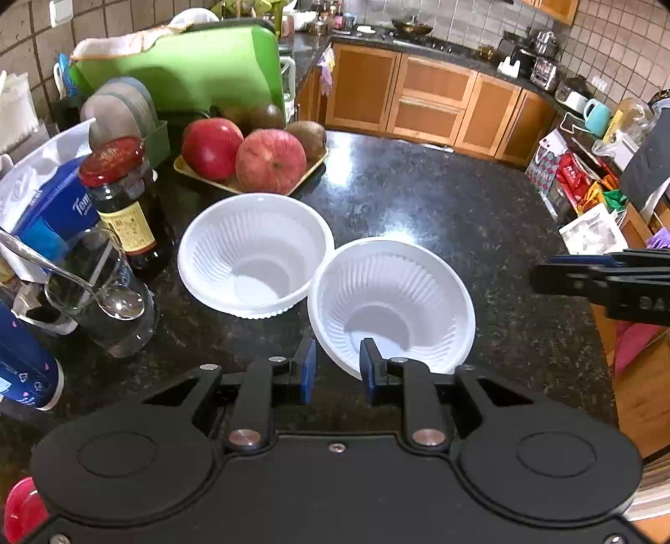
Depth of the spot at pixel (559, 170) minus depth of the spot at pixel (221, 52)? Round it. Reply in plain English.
The spot at pixel (559, 170) is farther by 125 cm.
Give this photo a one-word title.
Kitchen
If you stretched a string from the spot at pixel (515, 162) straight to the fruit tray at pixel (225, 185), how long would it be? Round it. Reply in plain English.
They're about 279 cm apart.
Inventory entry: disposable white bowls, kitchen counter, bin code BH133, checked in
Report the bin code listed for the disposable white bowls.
BH133
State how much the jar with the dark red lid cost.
Can't tell from the photo
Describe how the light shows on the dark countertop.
As bright, glossy reflections
